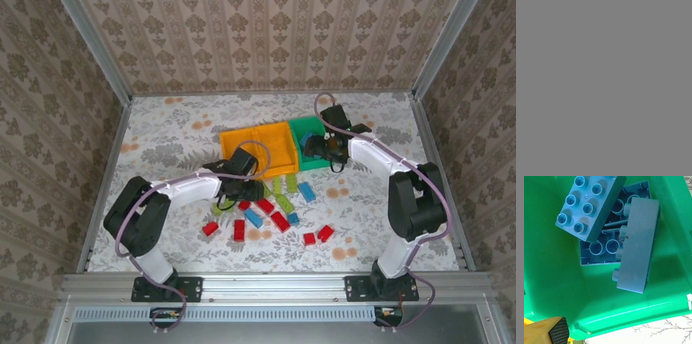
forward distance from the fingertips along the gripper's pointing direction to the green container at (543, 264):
0.046 meters
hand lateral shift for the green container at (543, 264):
0.067 meters to the left
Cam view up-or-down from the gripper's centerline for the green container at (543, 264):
up
